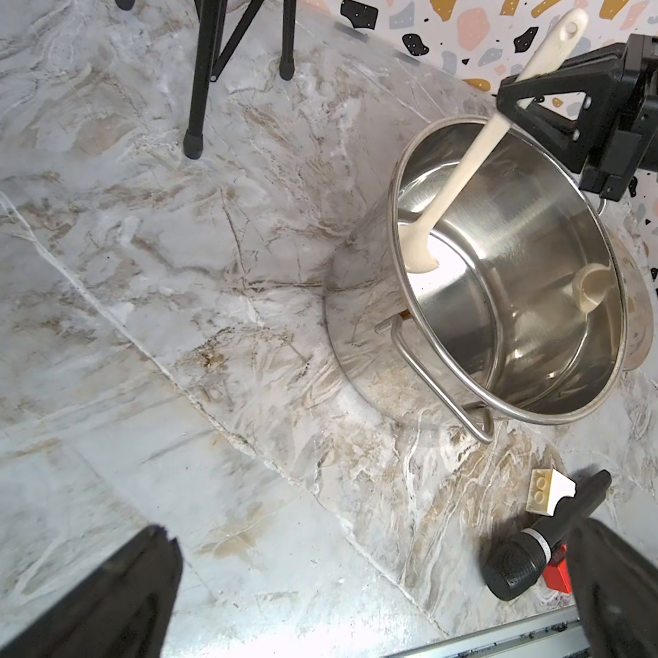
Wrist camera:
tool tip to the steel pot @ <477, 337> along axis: 38.5 cm
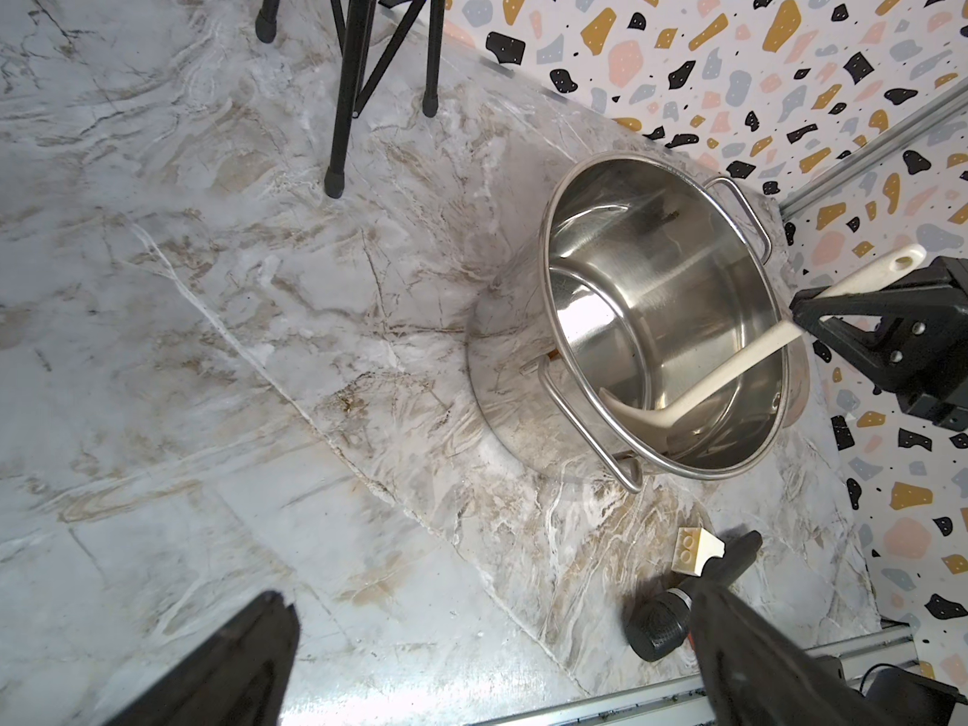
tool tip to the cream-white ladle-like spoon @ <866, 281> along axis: 20.2 cm
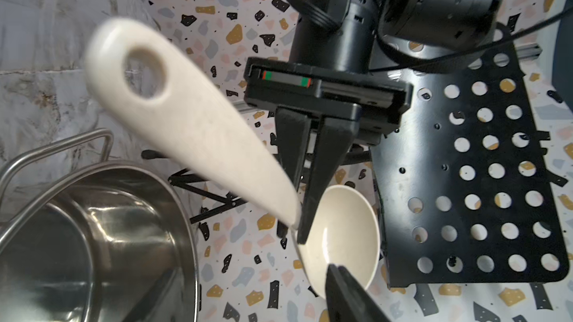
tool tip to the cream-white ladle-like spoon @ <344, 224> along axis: 10.2 cm
